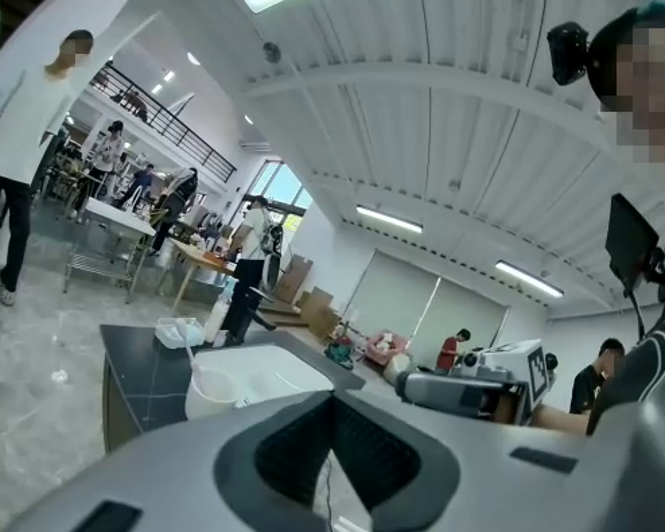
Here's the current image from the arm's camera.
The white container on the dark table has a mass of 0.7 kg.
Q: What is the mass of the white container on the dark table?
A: The white container has a mass of 0.7 kg.
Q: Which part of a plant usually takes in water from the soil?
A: The roots usually take in water from the soil.
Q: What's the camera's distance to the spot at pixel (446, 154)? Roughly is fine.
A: 1.7 metres from the camera.
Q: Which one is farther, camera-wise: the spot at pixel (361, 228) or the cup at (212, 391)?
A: The farther one is the spot at pixel (361, 228).
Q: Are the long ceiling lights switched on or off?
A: Switched on
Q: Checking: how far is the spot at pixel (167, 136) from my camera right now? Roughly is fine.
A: 3.8 metres, roughly.
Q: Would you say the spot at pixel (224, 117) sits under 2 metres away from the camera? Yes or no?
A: no
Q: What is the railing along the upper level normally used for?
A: It is used to stop people from falling off the raised level.
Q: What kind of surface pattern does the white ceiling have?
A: The ceiling has long parallel ridges or seams running across it.
